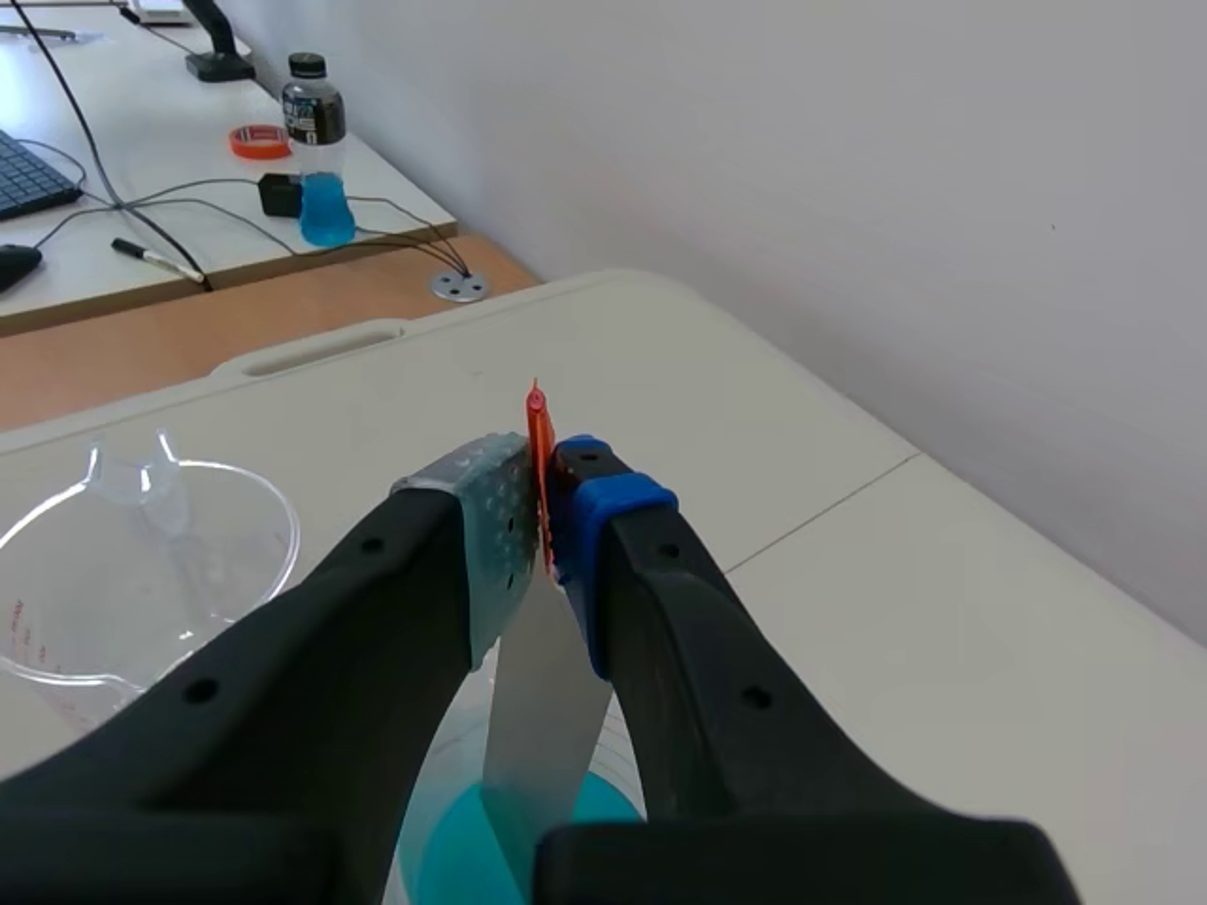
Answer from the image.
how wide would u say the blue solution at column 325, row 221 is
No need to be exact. In reality, the blue solution at column 325, row 221 is 58 millimetres wide.
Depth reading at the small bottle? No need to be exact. Seen from the camera, the small bottle lies at a depth of 831 millimetres.
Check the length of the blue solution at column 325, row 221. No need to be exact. The longest visible dimension of the blue solution at column 325, row 221 is 88 millimetres.
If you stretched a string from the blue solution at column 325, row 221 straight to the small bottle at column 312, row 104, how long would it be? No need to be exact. The direct distance between the blue solution at column 325, row 221 and the small bottle at column 312, row 104 works out to 152 millimetres.
